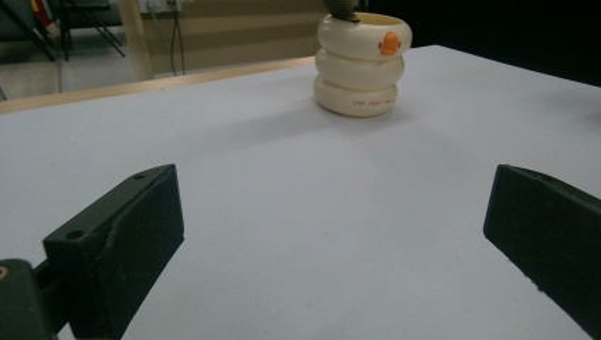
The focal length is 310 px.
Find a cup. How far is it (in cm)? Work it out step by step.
Position in the image: (364, 64)
Endpoints: (318, 52), (403, 69)
Apparent span = √((403 - 318)² + (69 - 52)²) = 87 px
Physical span ≈ 9.6 cm
Distance = focal length × physical span / apparent span = 310 × 9.6 / 87 = 34.2 cm
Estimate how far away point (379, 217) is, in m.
0.23
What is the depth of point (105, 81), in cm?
229.1
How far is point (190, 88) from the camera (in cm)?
41.4
